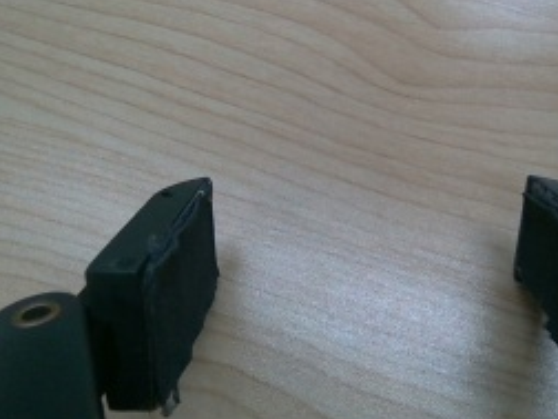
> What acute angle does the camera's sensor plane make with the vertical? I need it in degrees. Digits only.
64
